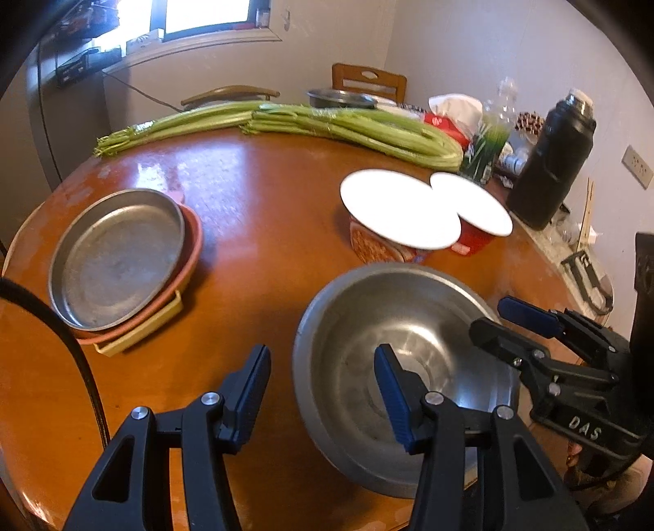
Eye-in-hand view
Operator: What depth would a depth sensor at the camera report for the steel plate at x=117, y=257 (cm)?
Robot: That's 15.9 cm.
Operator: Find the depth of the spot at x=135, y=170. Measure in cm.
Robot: Its depth is about 29.3 cm.
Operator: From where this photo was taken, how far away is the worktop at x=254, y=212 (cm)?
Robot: About 24.8 cm from the camera.
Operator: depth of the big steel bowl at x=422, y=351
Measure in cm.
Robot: Close to 17.4 cm.
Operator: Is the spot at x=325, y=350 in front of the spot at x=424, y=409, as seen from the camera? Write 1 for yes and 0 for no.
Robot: 0
